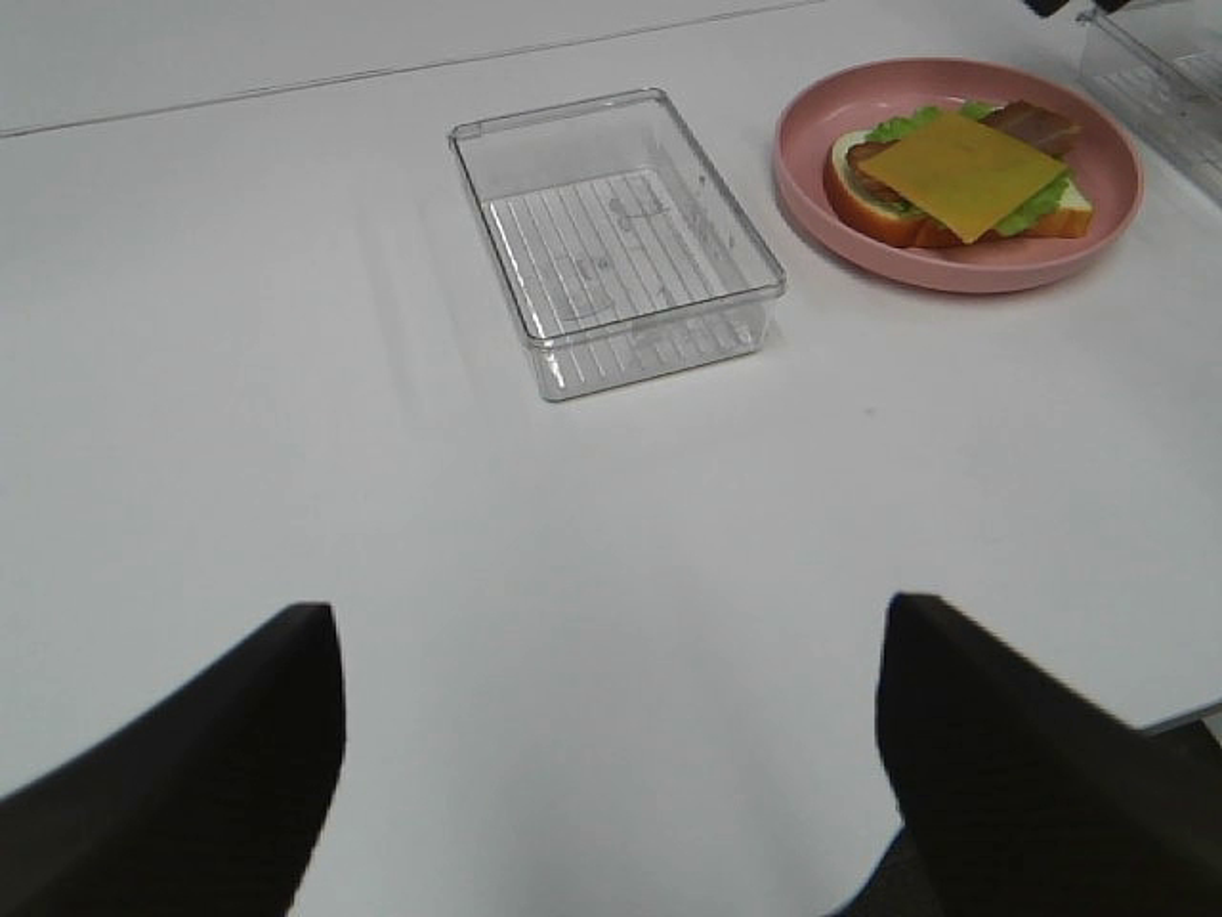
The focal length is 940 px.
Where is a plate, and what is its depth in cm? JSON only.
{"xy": [860, 96], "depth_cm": 62.5}
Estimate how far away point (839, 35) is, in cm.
70.5
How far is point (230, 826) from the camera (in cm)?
8.8
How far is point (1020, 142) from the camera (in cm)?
54.2
